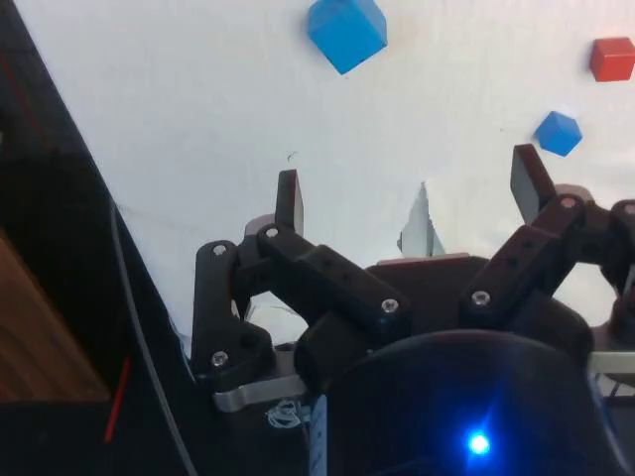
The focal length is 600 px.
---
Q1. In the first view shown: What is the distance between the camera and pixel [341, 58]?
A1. 52.6 centimeters

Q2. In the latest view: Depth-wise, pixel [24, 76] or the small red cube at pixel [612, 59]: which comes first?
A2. the small red cube at pixel [612, 59]

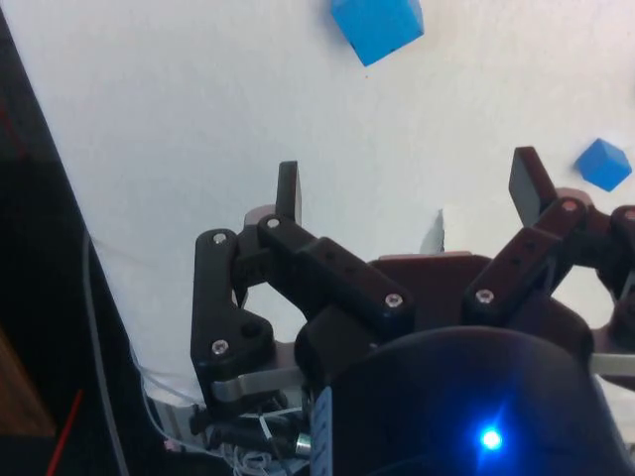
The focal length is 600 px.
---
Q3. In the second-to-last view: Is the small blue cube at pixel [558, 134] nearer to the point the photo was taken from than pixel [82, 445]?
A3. yes

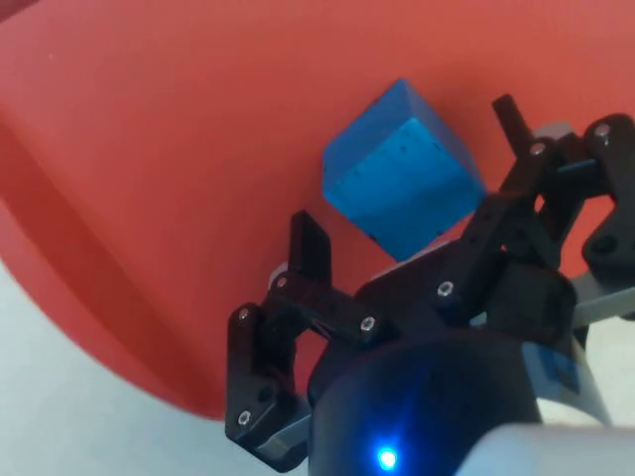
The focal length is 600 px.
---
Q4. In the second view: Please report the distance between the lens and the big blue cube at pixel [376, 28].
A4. 42.9 centimeters

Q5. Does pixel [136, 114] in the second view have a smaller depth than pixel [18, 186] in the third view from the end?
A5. yes

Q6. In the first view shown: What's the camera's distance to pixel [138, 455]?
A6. 117.0 centimeters

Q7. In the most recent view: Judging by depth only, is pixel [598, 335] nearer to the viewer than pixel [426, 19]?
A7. no

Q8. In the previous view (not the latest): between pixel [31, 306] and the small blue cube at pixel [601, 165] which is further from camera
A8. pixel [31, 306]

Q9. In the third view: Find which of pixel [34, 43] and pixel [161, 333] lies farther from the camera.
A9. pixel [161, 333]

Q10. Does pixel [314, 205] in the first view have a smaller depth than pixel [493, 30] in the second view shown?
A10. no

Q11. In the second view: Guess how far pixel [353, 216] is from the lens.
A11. 61.5 centimeters

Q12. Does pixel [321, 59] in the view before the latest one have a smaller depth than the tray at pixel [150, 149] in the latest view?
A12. no

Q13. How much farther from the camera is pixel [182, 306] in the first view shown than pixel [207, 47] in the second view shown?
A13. 39.4 centimeters

